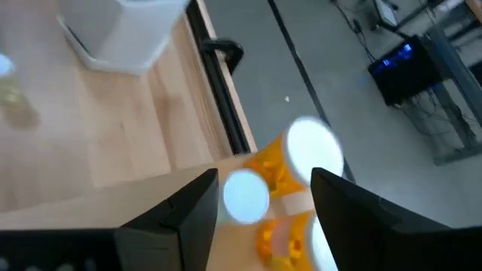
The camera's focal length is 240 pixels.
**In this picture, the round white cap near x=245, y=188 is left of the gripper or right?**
left

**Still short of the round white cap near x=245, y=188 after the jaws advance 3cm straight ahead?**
nope

